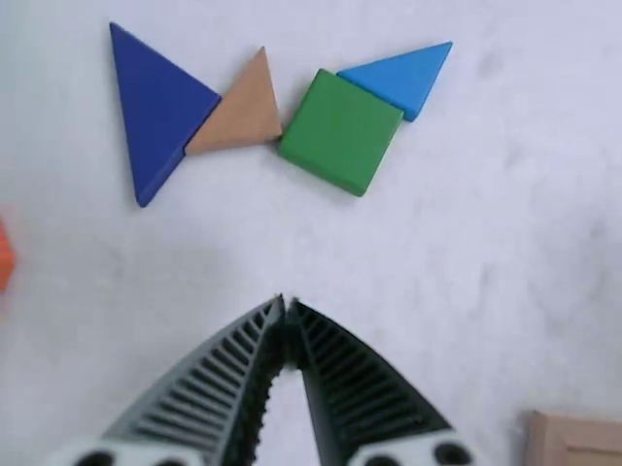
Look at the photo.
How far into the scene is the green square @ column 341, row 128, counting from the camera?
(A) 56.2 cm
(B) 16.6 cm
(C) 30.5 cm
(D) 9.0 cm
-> B
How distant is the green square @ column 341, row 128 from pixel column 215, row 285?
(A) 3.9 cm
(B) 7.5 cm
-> B
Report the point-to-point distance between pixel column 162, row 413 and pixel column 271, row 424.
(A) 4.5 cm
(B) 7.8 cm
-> B
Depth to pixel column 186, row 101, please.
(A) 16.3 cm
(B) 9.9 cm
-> A
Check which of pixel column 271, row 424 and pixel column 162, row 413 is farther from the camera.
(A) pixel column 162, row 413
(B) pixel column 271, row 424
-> B
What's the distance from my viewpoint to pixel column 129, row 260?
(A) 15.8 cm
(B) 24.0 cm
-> A
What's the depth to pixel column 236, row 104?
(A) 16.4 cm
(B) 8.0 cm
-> A
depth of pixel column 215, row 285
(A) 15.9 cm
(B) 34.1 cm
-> A
